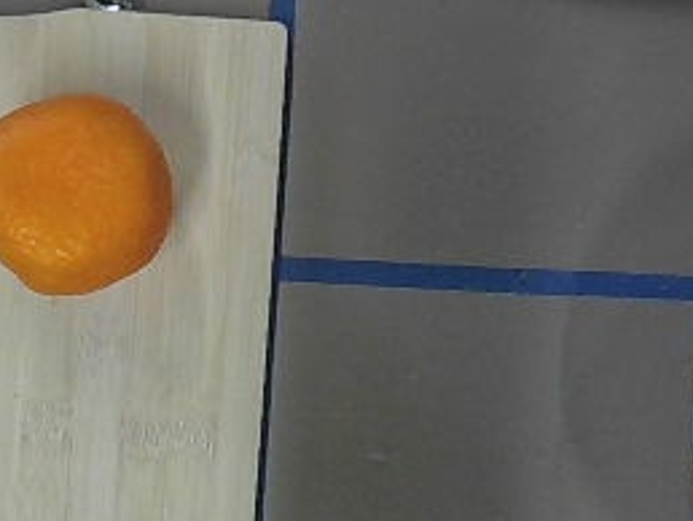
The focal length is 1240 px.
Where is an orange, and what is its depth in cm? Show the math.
Location: (65, 173)
Edge pixels: (27, 105), (114, 280)
Span in the image = sqrt((114 - 27)**2 + (280 - 105)**2) = 195 px
Physical span ~ 6.9 cm
Depth = focal length * physical span / span in the image = 1240 * 6.9 / 195 = 43.9 cm
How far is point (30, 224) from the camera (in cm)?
43.2
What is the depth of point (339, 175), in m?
0.490
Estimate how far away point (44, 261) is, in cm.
43.8
